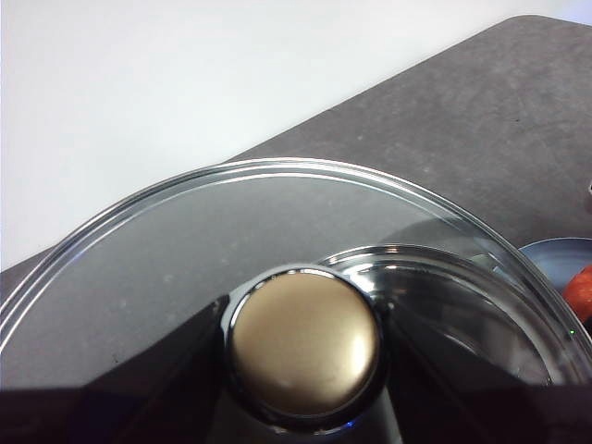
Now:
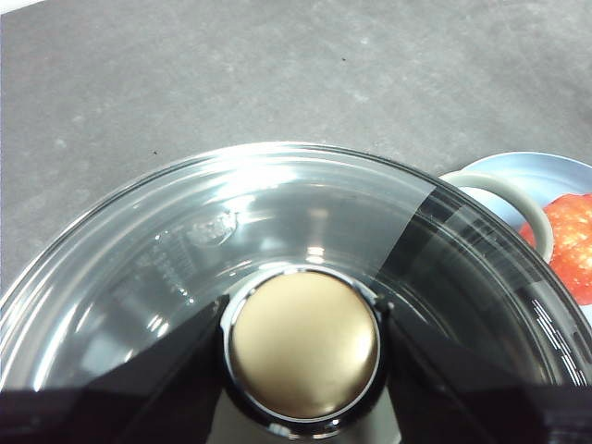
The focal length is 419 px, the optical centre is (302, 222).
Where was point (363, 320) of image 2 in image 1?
moved
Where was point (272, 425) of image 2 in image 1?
moved
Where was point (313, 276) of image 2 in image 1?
moved
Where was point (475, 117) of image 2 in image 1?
[521, 216]
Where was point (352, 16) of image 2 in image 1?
[416, 153]
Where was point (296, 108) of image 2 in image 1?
[379, 222]
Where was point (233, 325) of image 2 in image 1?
moved
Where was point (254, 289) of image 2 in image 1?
moved
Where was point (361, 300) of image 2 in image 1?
moved
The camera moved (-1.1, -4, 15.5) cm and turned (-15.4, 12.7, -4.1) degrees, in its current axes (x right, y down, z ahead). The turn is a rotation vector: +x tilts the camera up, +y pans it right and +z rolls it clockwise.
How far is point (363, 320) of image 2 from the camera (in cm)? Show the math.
Match in image 1: it moved, so can't triangulate
Estimated depth ≈ 11.2 cm
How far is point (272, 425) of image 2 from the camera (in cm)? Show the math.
Match in image 1: it moved, so can't triangulate
Estimated depth ≈ 10.3 cm
